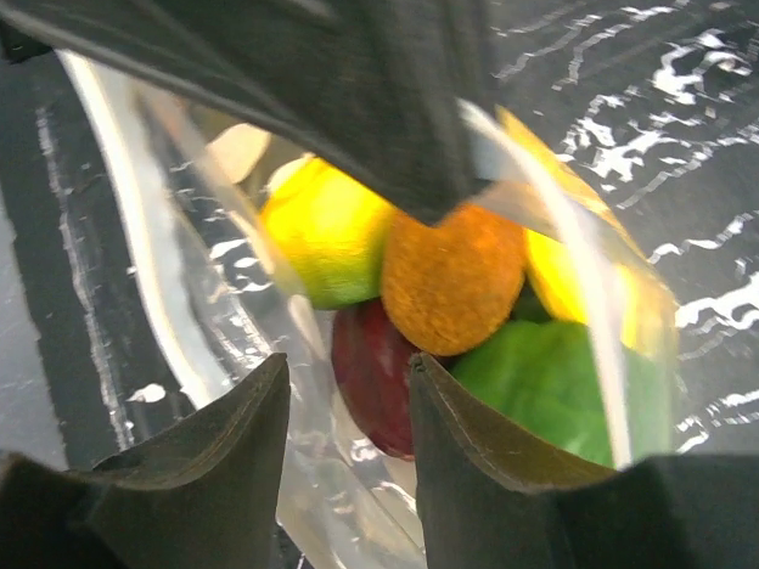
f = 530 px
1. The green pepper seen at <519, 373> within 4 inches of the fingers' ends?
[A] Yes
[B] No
[A] Yes
